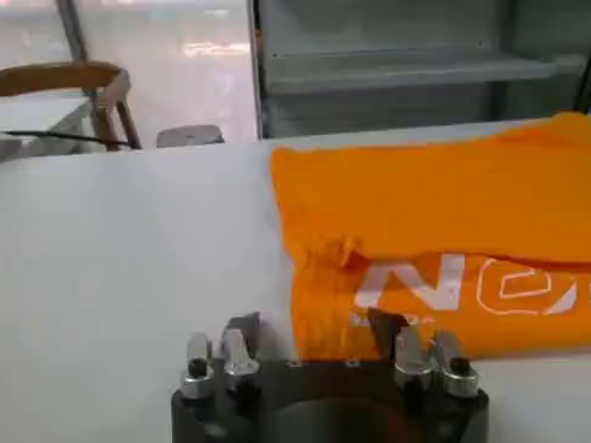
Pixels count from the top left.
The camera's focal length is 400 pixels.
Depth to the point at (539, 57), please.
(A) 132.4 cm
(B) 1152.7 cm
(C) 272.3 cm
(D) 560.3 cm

(A) 132.4 cm

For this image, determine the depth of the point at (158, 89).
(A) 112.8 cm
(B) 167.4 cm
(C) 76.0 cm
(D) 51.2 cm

(B) 167.4 cm

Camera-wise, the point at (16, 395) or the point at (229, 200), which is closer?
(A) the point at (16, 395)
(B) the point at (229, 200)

(A) the point at (16, 395)

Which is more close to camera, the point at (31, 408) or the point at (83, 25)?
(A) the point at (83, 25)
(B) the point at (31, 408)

(B) the point at (31, 408)

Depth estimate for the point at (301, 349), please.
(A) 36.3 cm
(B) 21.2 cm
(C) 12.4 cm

(B) 21.2 cm

